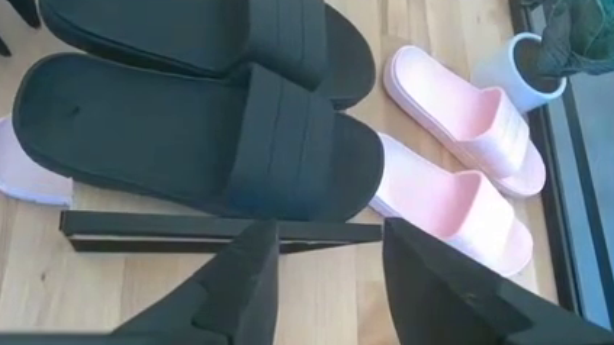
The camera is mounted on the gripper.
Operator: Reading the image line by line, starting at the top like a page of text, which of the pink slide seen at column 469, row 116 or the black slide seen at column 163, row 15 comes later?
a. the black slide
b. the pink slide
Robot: b. the pink slide
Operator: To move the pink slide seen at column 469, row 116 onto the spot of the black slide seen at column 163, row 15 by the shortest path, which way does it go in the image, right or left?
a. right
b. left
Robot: b. left
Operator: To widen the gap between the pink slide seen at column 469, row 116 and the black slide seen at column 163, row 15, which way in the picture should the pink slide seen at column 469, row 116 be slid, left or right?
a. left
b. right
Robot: b. right
